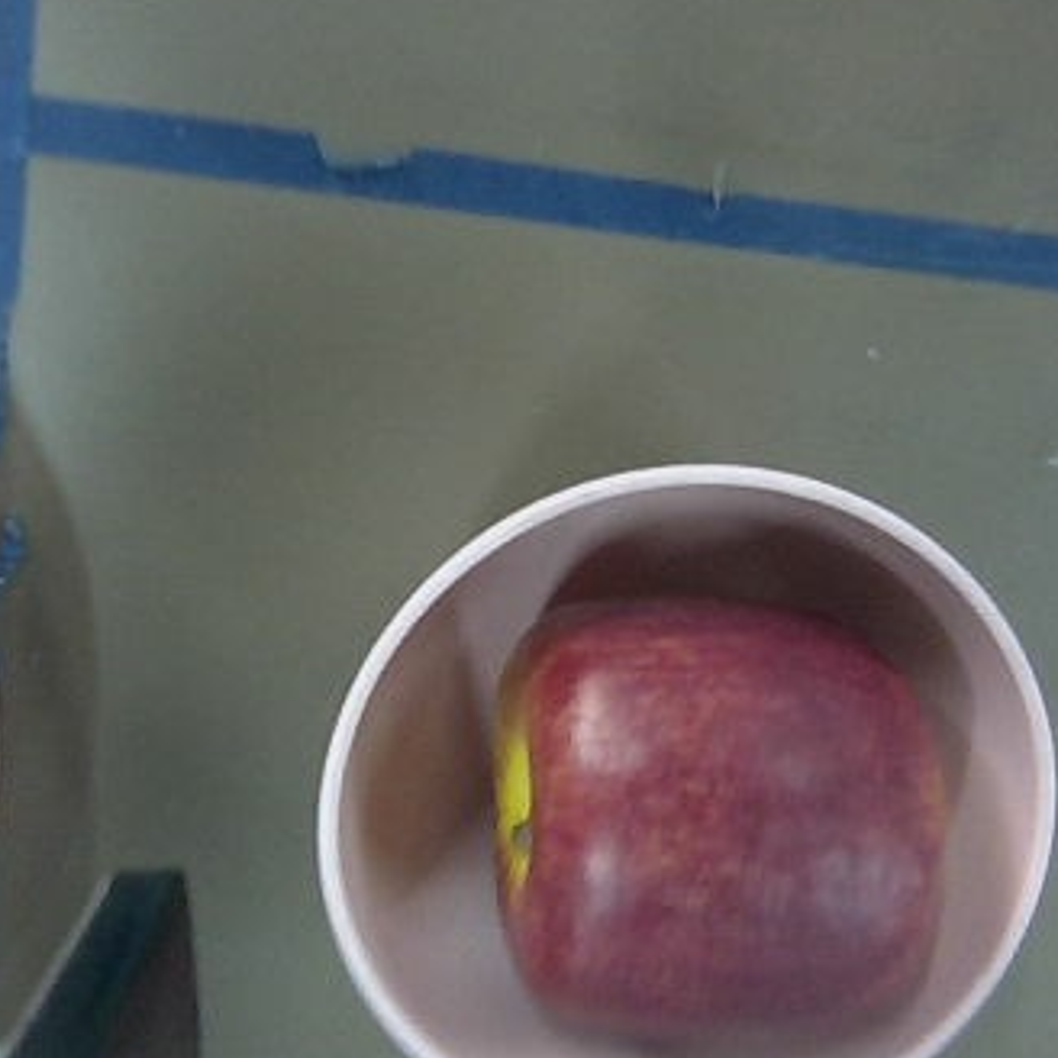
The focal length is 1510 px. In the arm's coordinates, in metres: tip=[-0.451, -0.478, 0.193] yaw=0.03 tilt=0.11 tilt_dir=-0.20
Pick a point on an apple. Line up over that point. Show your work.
Apple: pixel (717, 778)
Where the gripper would land: (567, 686)
Offset right in the picture ≈ 0.022 m
Offset up in the picture ≈ -0.014 m
Picture right, in the arm's axes = (cos(yaw), sin(yaw)) = (cos(0.03), sin(0.03)) = (1.000, 0.030)
Picture up, in the arm's axes = (-sin(yaw), cos(yaw)) = (-0.030, 1.000)
Move = offset right · picture right + offset up · picture up = 0.022 · (1.000, 0.030) + (-0.014) · (-0.030, 1.000) = (0.022, -0.013) m
Goal = tip + move = (-0.451, -0.478) + (0.022, -0.013) = (-0.429, -0.491) m
Length of the move = √(0.022² + (-0.013)²) = 0.026 m
Lined up before the move (within 0.02 m)? 0.026 ≥ 0.02, so no
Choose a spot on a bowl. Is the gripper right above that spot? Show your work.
Bowl: pixel (733, 530)
Where the gripper would land: (567, 686)
Offset right in the picture ≈ 0.033 m
Offset up in the picture ≈ 0.015 m
Picture right, in the arm's axes = (cos(yaw), sin(yaw)) = (cos(0.03), sin(0.03)) = (1.000, 0.030)
Picture up, in the arm's axes = (-sin(yaw), cos(yaw)) = (-0.030, 1.000)
Move = offset right · picture right + offset up · picture up = 0.033 · (1.000, 0.030) + 0.015 · (-0.030, 1.000) = (0.033, 0.016) m
Goal = tip + move = (-0.451, -0.478) + (0.033, 0.016) = (-0.418, -0.462) m
Length of the move = √(0.033² + 0.016²) = 0.037 m
Lined up (within 0.02 m)? 0.037 ≥ 0.02, so no
